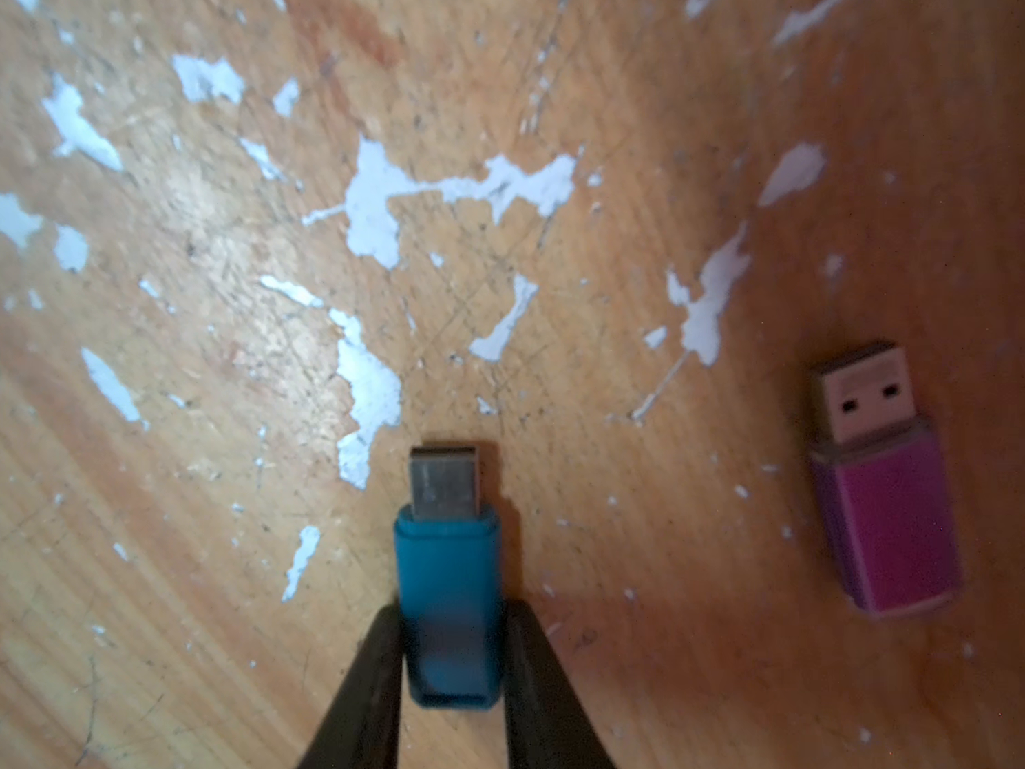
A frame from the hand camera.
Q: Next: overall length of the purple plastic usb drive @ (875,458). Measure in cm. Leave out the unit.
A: 4.7
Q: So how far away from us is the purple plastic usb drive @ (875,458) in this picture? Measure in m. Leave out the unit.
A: 0.076
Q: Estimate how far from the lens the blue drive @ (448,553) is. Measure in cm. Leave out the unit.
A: 8.5
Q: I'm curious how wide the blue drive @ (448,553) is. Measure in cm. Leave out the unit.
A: 1.9
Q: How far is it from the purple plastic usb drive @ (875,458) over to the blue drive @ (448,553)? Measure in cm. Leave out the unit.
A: 7.3
